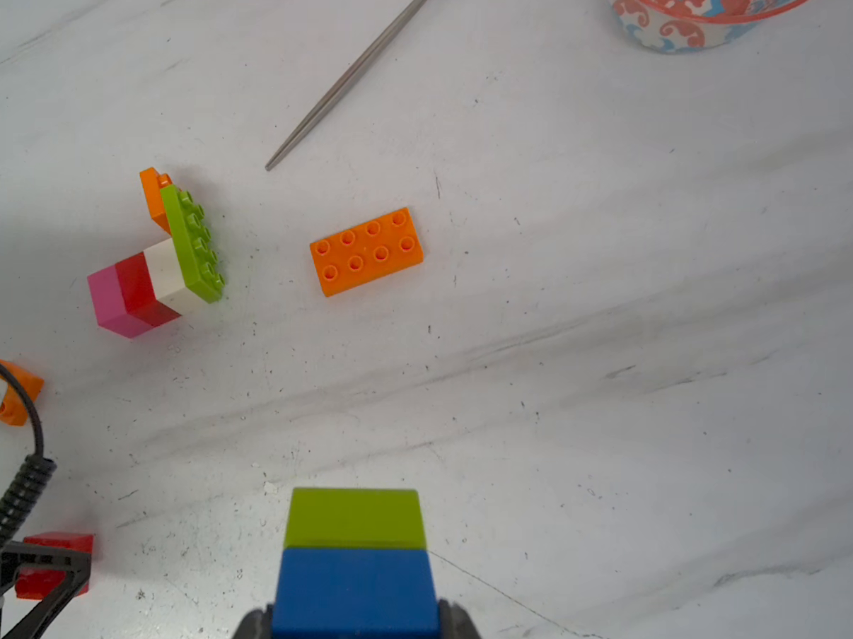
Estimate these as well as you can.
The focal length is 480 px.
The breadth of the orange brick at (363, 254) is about 33 mm.
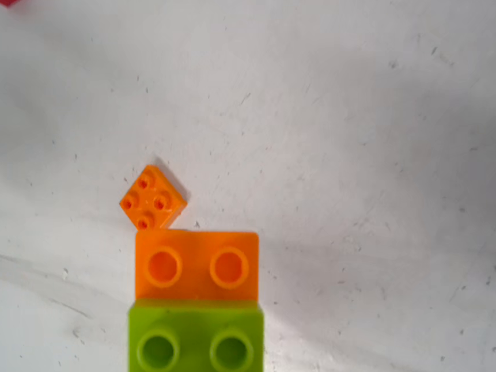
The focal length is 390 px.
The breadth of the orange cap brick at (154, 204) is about 31 mm.
